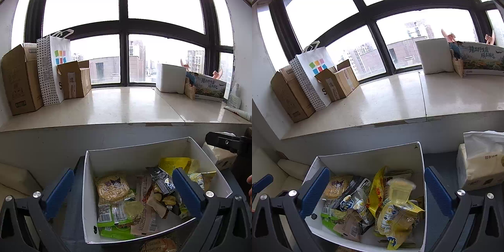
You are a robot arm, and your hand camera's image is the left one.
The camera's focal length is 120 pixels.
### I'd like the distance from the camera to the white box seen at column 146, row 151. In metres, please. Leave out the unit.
0.297

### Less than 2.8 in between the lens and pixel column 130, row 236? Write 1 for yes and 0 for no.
0

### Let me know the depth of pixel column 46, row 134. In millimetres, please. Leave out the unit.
362

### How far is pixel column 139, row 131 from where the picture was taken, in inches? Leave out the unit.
14.7

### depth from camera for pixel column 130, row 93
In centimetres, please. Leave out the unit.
66.6

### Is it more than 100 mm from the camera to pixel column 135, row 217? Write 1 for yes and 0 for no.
1

